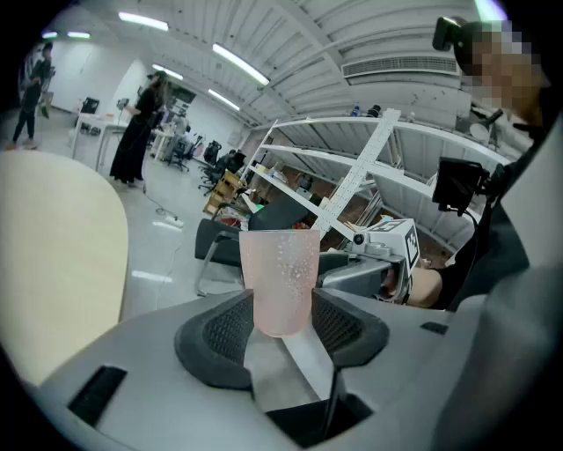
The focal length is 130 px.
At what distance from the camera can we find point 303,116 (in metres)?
2.65

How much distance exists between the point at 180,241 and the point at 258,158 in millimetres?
1975

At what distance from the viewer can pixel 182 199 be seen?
1906mm

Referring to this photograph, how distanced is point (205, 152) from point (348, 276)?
536.8cm

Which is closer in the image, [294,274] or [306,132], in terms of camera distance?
[294,274]

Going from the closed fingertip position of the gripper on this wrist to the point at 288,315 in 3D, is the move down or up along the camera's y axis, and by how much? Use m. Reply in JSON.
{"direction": "down", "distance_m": 0.038}

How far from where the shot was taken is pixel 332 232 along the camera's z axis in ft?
4.74

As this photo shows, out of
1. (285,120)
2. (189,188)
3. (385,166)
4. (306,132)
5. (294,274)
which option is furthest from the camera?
(285,120)

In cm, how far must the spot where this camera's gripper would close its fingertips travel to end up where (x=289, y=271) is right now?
1.2

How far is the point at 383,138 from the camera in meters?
0.68

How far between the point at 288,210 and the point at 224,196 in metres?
1.72

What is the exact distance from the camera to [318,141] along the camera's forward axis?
1730 mm

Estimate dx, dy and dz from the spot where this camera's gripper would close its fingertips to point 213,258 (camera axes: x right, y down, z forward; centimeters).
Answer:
(-44.8, 16.9, 66.0)

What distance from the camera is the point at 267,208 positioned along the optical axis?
1218 millimetres

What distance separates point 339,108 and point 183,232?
3280 millimetres

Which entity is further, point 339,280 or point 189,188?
point 189,188

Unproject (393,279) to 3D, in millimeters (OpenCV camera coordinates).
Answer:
(148, 75, 139)

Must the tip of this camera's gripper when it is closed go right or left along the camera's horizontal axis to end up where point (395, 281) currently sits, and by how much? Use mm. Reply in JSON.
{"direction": "right", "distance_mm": 144}

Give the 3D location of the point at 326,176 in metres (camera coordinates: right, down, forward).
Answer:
(0.579, -0.617, 1.641)

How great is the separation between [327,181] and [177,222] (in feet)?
6.41

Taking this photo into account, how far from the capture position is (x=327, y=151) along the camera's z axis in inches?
70.84

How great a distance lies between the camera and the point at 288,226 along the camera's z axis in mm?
898

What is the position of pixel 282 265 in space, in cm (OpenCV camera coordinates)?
(0.0, 3.6, 11.0)

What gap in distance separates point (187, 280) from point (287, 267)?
1208 mm

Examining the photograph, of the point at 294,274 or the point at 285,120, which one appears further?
the point at 285,120

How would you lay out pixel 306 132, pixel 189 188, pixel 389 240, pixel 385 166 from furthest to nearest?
pixel 189 188 > pixel 306 132 > pixel 385 166 > pixel 389 240

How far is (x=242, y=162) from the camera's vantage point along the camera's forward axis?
271.6 cm
